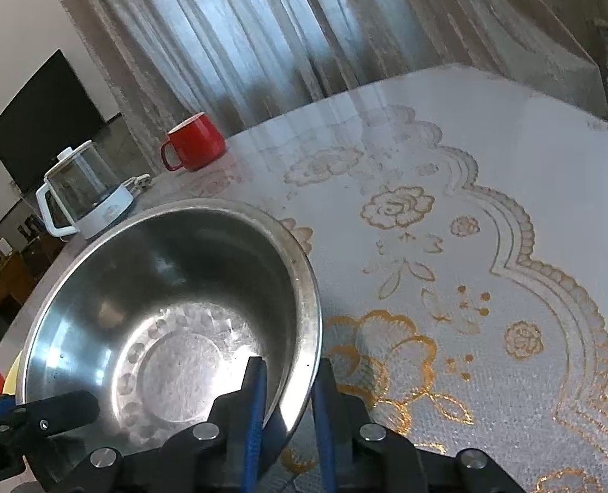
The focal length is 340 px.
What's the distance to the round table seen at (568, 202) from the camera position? 18.1 centimeters
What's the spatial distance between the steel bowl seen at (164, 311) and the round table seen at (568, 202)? 28.9 centimeters
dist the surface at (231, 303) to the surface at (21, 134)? 251.4 centimeters
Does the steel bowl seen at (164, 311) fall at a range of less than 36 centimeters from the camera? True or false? True
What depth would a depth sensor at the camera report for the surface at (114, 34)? 133.5 centimeters
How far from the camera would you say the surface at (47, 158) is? 174.3 centimeters
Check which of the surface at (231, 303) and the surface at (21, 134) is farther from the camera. The surface at (21, 134)
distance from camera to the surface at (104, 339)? 18.3 centimeters
